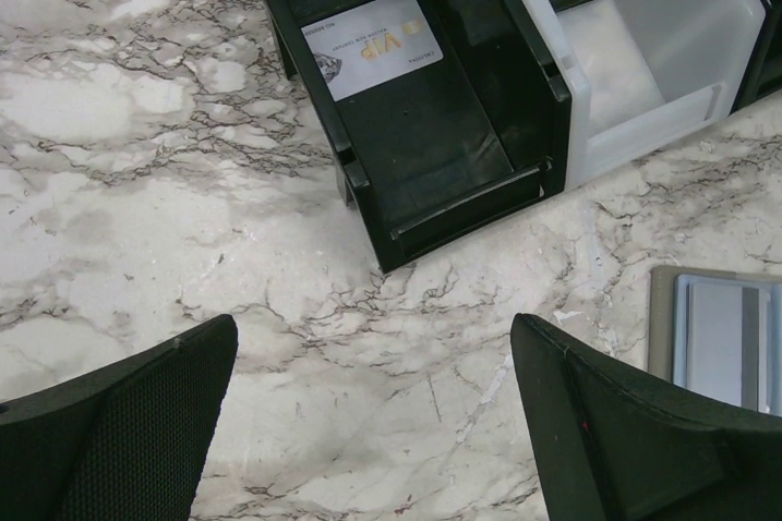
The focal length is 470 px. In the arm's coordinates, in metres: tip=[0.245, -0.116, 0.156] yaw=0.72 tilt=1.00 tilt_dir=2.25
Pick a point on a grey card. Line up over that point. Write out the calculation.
Grey card: pixel (371, 44)
Spot straight below the gripper: (364, 323)
Gap right in the picture ≈ 0.002 m
Gap up in the picture ≈ 0.179 m
Picture right, in the arm's axes = (cos(yaw), sin(yaw)) = (cos(0.72), sin(0.72)) = (0.752, 0.659)
Picture up, in the arm's axes = (-sin(yaw), cos(yaw)) = (-0.659, 0.752)
Move = gap right × picture right + gap up × picture up = 0.002 × (0.752, 0.659) + 0.179 × (-0.659, 0.752) = (-0.116, 0.136) m
Goal = tip + move = (0.245, -0.116) + (-0.116, 0.136) = (0.129, 0.020) m
Length of the move = √((-0.116)² + 0.136²) = 0.179 m
Lined up already (within 0.02 m)? 0.179 ≥ 0.02, so no
